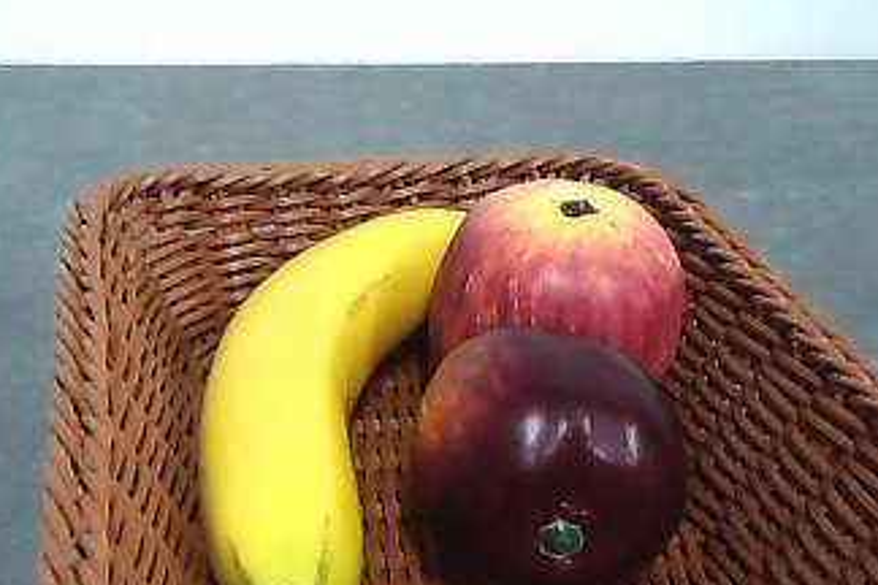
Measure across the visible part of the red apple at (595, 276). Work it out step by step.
True span ~ 6.5 cm
Opposite edges: (439, 269), (683, 281)
Apparent span = sqrt((683 - 439)**2 + (281 - 269)**2) = 244 px
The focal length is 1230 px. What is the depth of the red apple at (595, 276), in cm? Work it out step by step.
Depth = focal length * true span / apparent span = 1230 * 6.5 / 244 = 32.8 cm
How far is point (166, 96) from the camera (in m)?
0.658
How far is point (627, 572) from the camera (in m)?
0.287
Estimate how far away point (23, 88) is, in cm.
66.6
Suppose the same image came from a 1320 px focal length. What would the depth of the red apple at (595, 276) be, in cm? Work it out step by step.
Depth = focal length * true span / apparent span = 1320 * 6.5 / 244 = 35.2 cm
